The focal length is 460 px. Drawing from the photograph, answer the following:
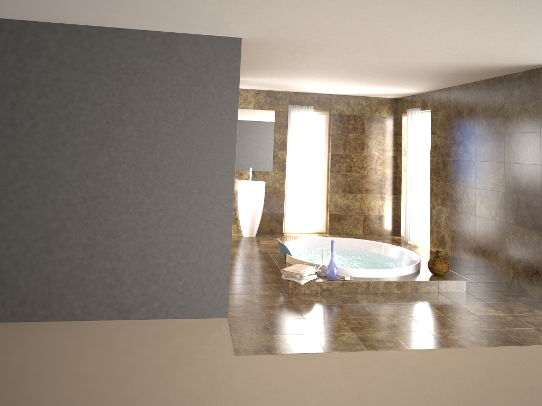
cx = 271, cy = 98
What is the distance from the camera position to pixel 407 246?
733 cm

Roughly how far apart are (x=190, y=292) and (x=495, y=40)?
3.42 m

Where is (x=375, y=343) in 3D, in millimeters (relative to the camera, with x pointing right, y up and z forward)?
(819, -1930, 3584)

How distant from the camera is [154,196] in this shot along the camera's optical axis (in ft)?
13.1

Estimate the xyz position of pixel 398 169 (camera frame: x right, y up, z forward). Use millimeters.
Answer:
(2325, -1318, 8356)

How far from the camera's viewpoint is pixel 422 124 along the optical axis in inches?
324

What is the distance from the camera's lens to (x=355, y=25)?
3.67 metres

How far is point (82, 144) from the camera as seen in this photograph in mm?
3928

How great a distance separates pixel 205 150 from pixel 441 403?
8.24 ft

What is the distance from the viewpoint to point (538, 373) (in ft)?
10.5

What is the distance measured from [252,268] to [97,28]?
3418mm

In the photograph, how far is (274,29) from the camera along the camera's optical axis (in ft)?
12.8

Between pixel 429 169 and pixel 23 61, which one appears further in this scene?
pixel 429 169

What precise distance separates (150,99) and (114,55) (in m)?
0.50

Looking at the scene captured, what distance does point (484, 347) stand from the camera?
3606 millimetres

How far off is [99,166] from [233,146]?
1168 millimetres

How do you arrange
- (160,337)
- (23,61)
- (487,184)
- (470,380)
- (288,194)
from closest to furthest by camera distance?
(470,380) → (160,337) → (23,61) → (487,184) → (288,194)

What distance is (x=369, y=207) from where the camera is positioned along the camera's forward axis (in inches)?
325

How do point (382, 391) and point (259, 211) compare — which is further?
point (259, 211)

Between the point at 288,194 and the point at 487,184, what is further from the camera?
the point at 288,194

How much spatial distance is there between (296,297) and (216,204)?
4.59 ft

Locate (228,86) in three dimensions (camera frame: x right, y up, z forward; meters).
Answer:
(-0.39, 0.10, 4.19)

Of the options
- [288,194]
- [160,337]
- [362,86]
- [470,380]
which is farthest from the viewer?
[288,194]
